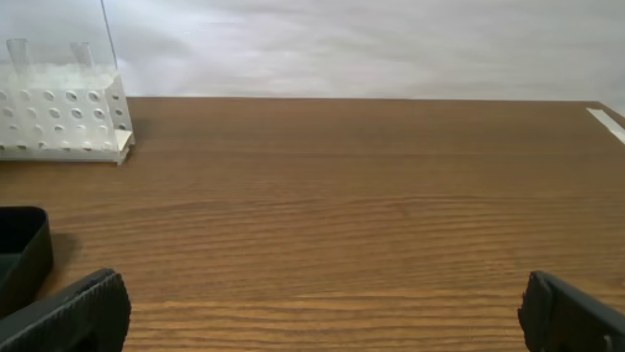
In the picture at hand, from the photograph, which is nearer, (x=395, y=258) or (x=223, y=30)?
(x=395, y=258)

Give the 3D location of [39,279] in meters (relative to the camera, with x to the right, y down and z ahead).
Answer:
(-0.198, 0.075, 0.300)

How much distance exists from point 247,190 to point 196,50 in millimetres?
265

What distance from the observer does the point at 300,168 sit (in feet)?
1.517

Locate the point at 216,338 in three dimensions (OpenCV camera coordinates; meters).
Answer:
(-0.065, 0.111, 0.279)

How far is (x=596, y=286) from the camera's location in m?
0.331

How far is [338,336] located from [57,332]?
0.234m

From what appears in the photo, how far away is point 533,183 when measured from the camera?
0.458 meters

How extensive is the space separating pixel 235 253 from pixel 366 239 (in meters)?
0.116

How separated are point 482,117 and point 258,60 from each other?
1.126 feet

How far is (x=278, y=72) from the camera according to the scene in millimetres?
606

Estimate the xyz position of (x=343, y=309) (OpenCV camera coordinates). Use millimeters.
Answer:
(23, 99, 304)

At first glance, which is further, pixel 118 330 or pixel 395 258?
pixel 395 258

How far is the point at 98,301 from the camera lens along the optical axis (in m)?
0.086

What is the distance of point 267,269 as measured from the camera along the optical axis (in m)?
0.334

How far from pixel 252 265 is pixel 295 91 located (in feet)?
1.162

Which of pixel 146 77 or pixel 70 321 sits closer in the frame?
pixel 70 321

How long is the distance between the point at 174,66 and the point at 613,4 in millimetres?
651

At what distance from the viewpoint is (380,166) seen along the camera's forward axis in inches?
18.69

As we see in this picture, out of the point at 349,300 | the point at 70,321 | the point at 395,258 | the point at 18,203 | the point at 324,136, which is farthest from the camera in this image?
the point at 324,136

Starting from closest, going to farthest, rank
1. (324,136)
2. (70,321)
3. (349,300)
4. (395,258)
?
(70,321)
(349,300)
(395,258)
(324,136)

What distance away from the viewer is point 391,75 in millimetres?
622

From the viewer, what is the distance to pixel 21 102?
1.336 feet
